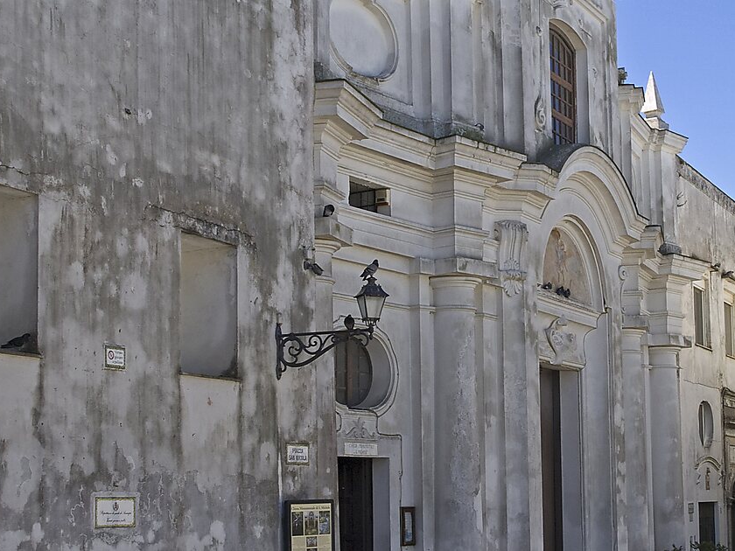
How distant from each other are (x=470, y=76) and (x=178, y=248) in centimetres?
754

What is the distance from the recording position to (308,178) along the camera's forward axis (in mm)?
13358

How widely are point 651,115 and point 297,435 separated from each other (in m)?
15.0

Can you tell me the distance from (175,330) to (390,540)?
5927mm

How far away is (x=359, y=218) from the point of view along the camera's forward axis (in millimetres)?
16442

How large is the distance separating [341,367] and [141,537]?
19.3 ft

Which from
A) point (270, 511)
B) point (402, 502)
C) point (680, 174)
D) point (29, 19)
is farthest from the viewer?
point (680, 174)

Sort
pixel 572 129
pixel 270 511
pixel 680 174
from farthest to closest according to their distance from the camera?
1. pixel 680 174
2. pixel 572 129
3. pixel 270 511

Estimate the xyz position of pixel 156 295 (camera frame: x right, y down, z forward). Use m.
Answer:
(-1.68, 0.16, 11.27)

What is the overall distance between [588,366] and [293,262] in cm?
908

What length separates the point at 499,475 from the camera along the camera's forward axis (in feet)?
57.8

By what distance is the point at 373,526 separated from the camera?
16607 mm

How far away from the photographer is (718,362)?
28.6 meters

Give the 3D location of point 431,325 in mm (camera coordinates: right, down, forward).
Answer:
(801, 627, 17466)

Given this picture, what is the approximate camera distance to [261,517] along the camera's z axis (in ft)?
40.2

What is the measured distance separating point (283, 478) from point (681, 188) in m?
16.4

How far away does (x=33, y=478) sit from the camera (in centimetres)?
992

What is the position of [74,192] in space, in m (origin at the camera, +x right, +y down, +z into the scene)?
(-2.17, -0.61, 10.50)

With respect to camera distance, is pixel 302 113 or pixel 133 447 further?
pixel 302 113

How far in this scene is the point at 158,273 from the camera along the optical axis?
11343 millimetres

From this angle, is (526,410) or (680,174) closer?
(526,410)

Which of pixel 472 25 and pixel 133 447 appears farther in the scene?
pixel 472 25

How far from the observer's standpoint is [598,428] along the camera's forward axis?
2105cm
